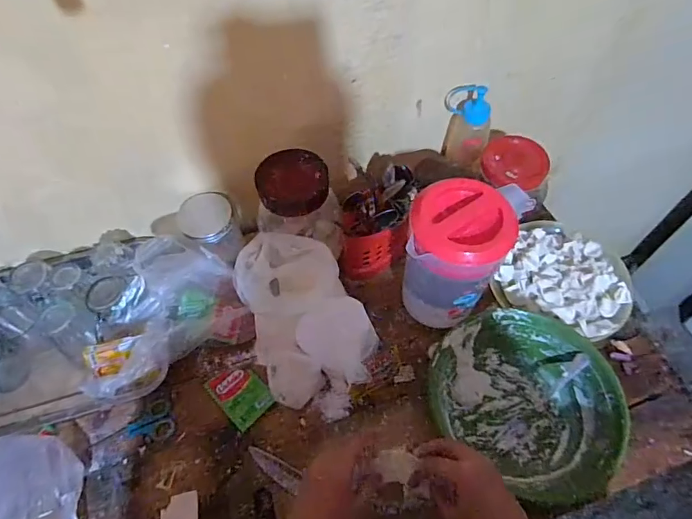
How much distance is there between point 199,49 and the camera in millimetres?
562

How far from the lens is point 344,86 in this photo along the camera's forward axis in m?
0.657

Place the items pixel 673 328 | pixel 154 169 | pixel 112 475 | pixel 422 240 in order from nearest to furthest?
1. pixel 422 240
2. pixel 112 475
3. pixel 154 169
4. pixel 673 328

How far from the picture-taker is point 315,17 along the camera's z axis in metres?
0.558

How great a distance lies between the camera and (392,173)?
0.703m

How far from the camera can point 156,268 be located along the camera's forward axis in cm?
61.4

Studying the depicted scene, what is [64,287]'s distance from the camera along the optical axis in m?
0.686

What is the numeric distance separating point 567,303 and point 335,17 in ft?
1.731

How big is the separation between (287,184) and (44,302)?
421mm

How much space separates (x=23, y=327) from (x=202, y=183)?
1.292 feet

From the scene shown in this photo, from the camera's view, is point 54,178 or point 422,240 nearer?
point 422,240

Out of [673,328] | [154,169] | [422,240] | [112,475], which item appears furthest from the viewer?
[673,328]

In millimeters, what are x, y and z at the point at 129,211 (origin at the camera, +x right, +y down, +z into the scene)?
(-360, -81, 743)

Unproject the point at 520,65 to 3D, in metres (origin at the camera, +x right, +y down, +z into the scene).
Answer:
(0.282, -0.313, 0.723)

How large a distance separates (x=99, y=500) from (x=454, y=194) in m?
0.616

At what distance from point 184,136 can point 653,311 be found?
163.4 centimetres

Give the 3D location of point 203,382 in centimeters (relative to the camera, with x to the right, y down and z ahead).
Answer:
(-21.5, 18.5, 67.4)

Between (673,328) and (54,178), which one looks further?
(673,328)

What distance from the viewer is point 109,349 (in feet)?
2.134

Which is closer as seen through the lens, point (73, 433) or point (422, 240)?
point (422, 240)

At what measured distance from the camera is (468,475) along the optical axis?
43.4 cm

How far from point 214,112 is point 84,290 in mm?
331

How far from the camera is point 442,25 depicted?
0.628m
